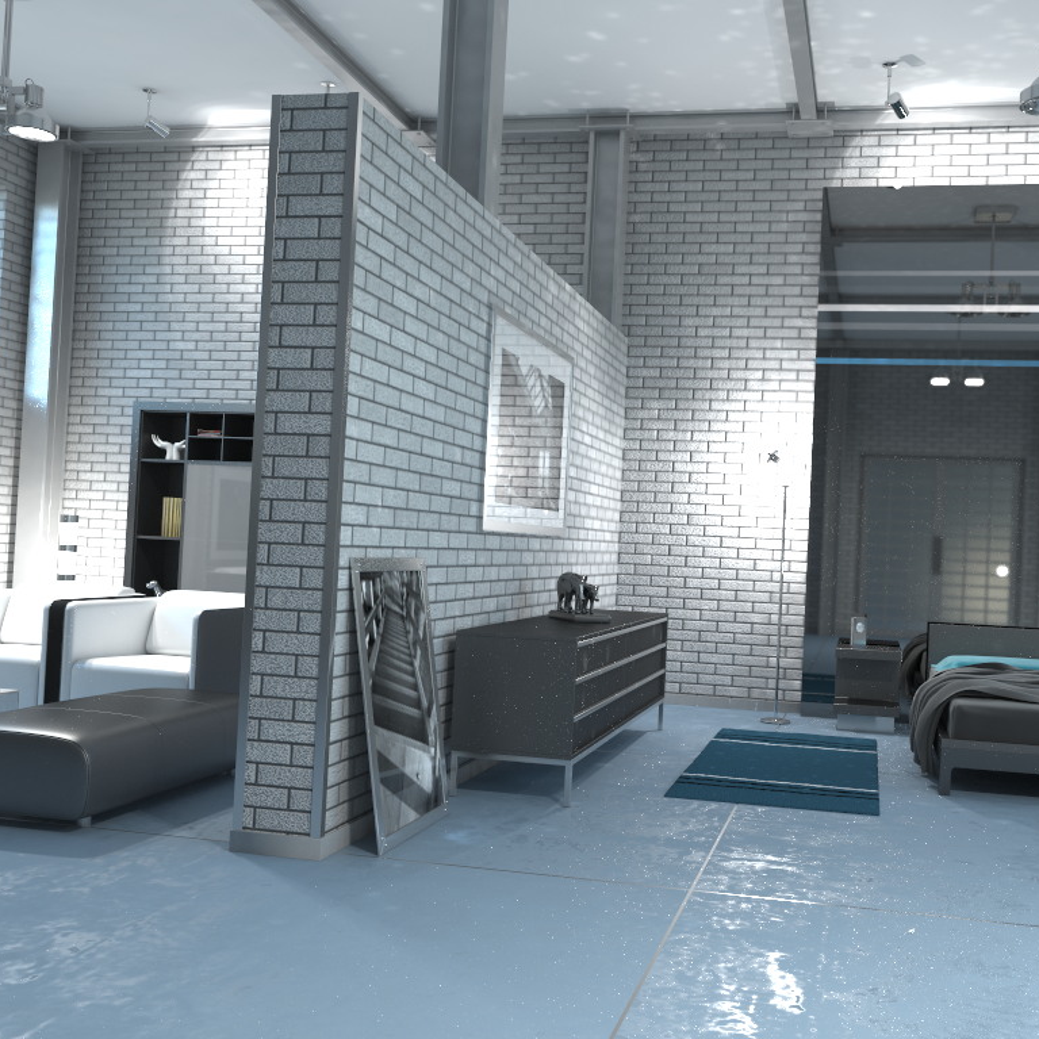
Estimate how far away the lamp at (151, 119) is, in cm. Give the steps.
Edge pixels: (146, 87), (163, 138)
Real size ≈ 36.5 cm
Size in the image = √((163 − 146)² + (138 − 87)²) = 54 px
Focal length ≈ 1200 px
Depth = focal length × real size / size in the image = 1200 × 36.5 / 54 = 811.1 cm
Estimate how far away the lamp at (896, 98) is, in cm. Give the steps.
Edge pixels: (888, 61), (900, 119)
Real size ≈ 35.5 cm
Size in the image = √((900 − 888)² + (119 − 61)²) = 59 px
Depth = focal length × real size / size in the image = 1200 × 35.5 / 59 = 722.0 cm
